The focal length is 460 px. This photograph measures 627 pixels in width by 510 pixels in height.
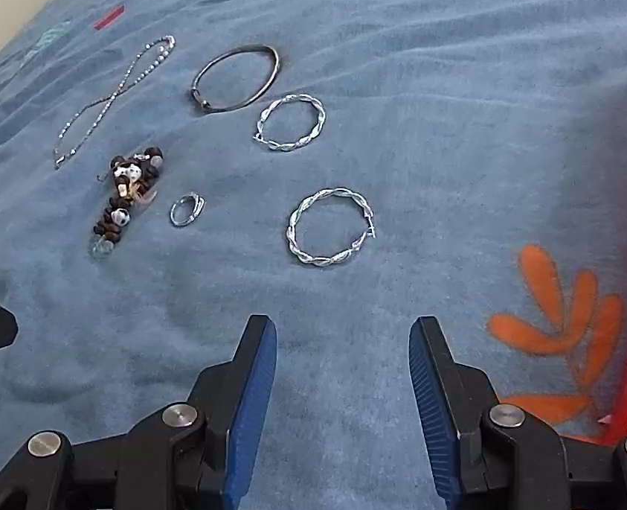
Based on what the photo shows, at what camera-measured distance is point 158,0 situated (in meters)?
0.449

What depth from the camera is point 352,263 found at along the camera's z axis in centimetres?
19.4

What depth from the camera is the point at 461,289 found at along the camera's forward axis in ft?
0.564

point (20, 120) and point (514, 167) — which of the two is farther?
point (20, 120)

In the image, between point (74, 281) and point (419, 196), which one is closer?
point (419, 196)

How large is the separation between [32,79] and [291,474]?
53.3 centimetres

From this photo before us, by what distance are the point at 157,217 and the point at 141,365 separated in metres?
0.088

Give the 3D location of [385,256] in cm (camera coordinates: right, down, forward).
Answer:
(3.0, 0.1, 19.0)

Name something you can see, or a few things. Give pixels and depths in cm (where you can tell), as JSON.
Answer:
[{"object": "blue bed", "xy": [481, 16], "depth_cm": 25.9}, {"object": "twisted hoop", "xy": [329, 225]}]

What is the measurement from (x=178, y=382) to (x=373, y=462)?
93 mm

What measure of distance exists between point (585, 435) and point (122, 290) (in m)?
0.226

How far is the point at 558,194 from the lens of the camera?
179mm

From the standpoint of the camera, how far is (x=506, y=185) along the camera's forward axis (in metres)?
0.190

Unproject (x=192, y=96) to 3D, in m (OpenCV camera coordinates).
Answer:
(-0.089, -0.113, 0.310)

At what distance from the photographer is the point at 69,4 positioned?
647mm

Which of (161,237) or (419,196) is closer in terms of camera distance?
(419,196)

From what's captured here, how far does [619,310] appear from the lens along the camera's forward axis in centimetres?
14.6

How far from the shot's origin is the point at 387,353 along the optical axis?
168 mm
